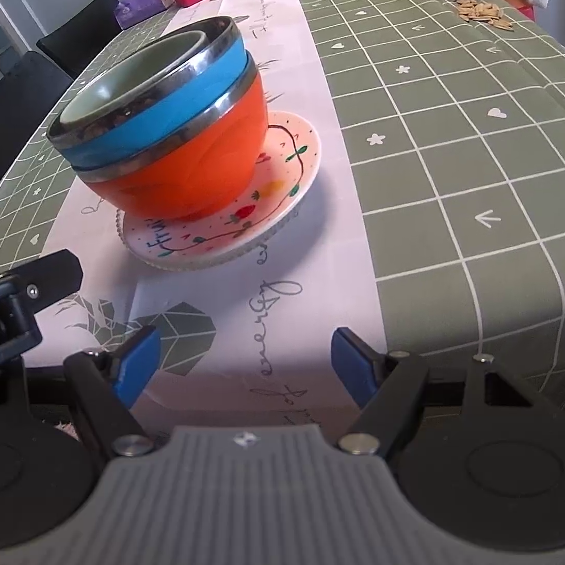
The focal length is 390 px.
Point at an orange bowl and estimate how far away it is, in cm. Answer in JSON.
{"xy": [196, 179], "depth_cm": 19.6}
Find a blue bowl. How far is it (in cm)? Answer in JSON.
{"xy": [165, 83], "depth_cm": 16.2}
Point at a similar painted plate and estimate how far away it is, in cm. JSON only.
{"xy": [285, 172], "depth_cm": 23.7}
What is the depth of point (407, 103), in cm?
27.7
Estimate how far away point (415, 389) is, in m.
0.073
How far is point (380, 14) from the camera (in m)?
0.410
